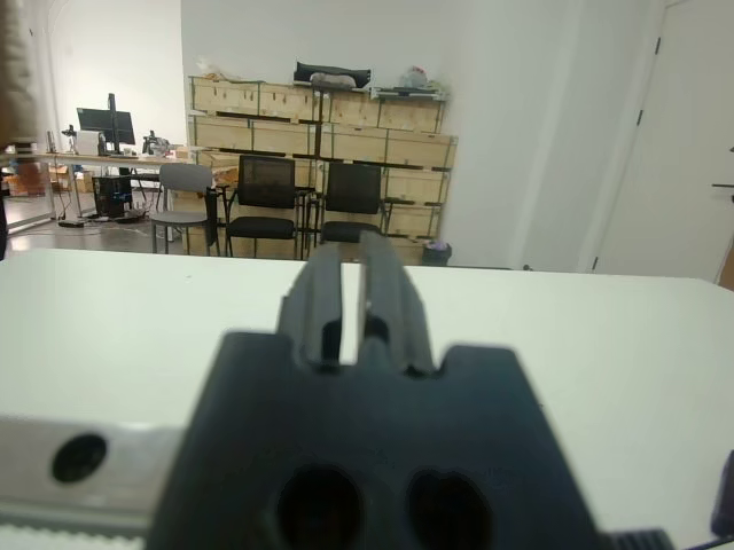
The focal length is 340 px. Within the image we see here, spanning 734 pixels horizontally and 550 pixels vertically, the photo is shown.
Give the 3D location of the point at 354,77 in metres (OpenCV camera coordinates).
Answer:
(0.063, -1.570, 2.658)

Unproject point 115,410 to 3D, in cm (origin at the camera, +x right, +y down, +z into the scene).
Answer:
(-18.2, 10.5, 26.4)

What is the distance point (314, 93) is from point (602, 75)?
2019 mm

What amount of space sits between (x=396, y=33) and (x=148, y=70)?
111.41 inches

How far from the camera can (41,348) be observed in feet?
1.095

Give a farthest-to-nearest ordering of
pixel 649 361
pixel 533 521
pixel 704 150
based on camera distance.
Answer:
pixel 704 150 → pixel 649 361 → pixel 533 521

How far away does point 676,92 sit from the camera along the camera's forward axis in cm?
183.8

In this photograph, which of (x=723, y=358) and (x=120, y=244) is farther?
(x=120, y=244)

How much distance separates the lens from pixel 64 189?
146.70 inches

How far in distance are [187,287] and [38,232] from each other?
12.841ft

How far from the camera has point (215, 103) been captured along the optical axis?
2.770 metres

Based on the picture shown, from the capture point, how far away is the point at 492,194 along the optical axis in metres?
2.704

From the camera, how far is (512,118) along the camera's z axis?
2481mm

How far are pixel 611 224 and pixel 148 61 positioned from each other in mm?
4735

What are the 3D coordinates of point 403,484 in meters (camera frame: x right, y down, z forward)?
(0.007, 0.027, 0.044)

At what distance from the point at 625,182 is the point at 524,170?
64.4cm

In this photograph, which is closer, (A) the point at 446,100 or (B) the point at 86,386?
(B) the point at 86,386

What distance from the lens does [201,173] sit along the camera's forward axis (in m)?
2.116

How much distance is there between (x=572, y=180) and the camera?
7.834 ft

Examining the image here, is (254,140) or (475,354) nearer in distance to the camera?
(475,354)

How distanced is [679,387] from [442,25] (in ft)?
10.533

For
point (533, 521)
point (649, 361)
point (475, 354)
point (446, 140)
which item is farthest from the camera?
point (446, 140)

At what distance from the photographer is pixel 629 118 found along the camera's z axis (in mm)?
2145
